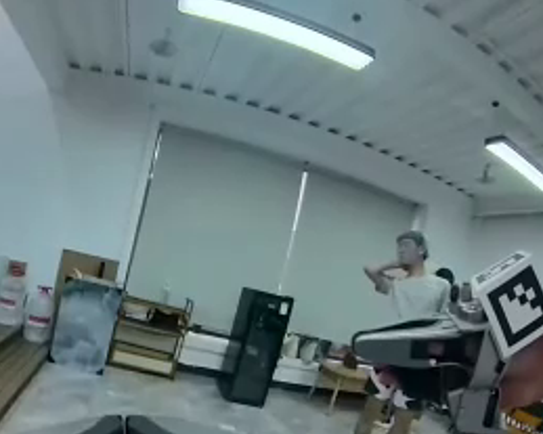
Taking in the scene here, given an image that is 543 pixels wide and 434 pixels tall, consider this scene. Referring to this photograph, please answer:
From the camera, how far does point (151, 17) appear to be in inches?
85.82

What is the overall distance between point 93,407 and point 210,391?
51.44 inches

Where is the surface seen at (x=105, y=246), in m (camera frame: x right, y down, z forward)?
(-1.587, 0.266, 2.819)

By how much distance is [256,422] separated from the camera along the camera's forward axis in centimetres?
240.0

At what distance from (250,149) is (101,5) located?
7.091 ft

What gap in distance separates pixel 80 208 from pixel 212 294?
5.461 ft

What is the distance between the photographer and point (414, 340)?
308 mm

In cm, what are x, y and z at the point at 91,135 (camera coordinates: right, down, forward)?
(-175.1, -91.1, 288.2)

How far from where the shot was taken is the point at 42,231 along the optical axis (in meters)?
2.538

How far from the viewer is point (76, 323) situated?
7.051ft

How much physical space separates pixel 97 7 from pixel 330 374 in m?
3.959

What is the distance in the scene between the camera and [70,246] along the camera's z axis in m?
2.649

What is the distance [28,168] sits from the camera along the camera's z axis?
100.14 inches

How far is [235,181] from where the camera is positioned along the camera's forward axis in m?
3.607

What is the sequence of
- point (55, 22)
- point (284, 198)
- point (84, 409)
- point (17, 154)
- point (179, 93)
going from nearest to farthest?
point (84, 409)
point (55, 22)
point (17, 154)
point (179, 93)
point (284, 198)

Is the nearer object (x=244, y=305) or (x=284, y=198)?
(x=244, y=305)

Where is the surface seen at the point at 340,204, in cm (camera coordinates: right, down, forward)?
(83.4, -15.4, 415.2)

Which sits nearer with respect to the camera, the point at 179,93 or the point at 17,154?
the point at 17,154

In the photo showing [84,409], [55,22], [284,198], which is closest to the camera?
[84,409]

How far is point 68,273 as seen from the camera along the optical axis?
257.7 centimetres

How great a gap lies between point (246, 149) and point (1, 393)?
333.2cm

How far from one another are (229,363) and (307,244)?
64.42 inches
